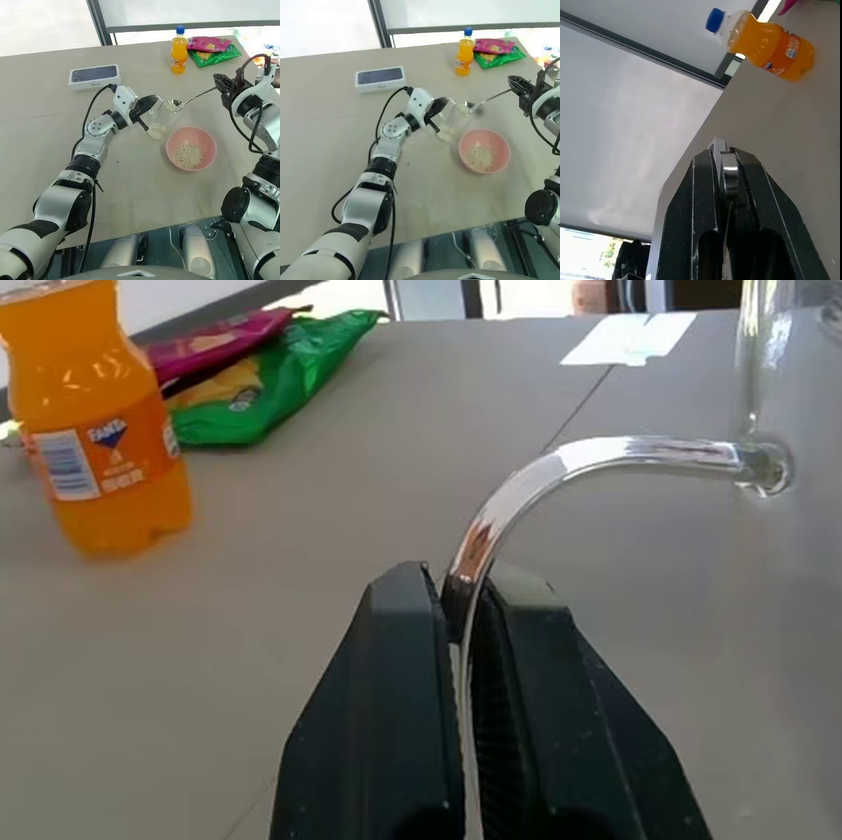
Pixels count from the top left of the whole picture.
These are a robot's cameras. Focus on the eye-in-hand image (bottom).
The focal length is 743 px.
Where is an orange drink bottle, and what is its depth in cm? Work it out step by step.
Position in the image: (85, 376)
Endpoints: (8, 384), (130, 339)
Size in pixels = √((130 − 8)² + (384 − 339)²) = 130 px
Physical size ≈ 5.3 cm
Distance from the camera = focal length × physical size / size in pixels = 743 × 5.3 / 130 = 30.3 cm
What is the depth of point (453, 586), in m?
0.087
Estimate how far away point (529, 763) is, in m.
0.062
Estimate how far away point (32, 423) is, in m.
0.305
